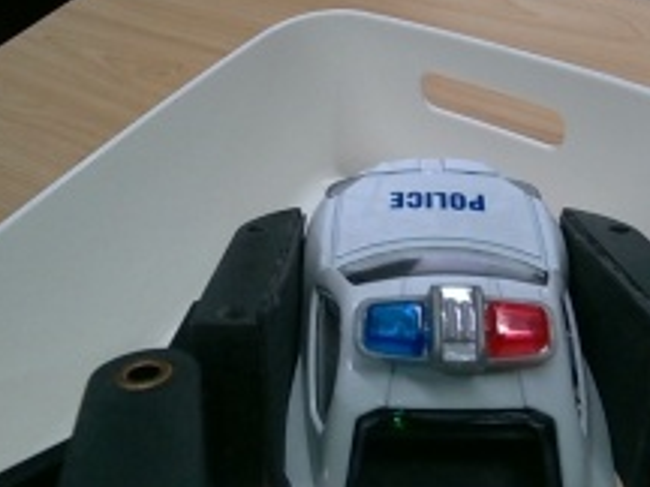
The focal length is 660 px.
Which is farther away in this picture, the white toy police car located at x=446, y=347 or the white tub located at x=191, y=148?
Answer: white tub
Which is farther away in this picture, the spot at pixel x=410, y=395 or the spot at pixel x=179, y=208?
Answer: spot at pixel x=179, y=208
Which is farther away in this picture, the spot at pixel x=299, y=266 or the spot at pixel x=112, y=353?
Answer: spot at pixel x=112, y=353
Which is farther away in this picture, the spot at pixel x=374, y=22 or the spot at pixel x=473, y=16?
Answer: spot at pixel x=473, y=16
